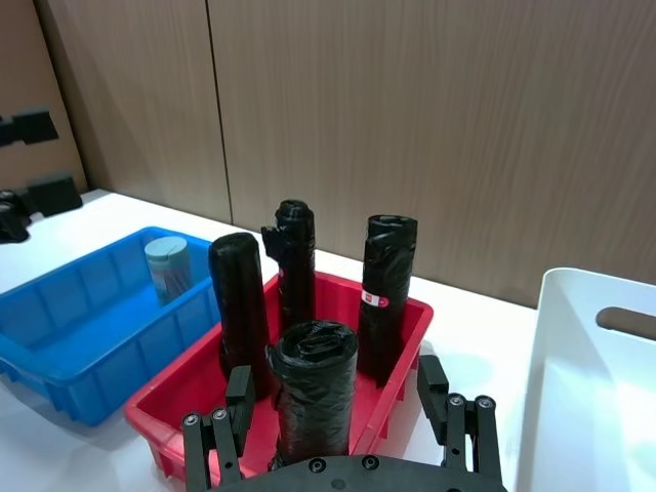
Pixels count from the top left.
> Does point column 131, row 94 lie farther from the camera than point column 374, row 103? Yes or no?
yes
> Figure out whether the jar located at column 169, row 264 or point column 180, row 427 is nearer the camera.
That's point column 180, row 427.
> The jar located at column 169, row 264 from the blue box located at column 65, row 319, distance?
I'd say 0.139 m.
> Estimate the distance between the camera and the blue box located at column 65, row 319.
The camera is 0.470 m from the blue box located at column 65, row 319.
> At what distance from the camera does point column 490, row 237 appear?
Its depth is about 0.514 m.
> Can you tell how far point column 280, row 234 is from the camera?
0.397 m.
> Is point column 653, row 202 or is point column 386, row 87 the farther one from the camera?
It's point column 386, row 87.
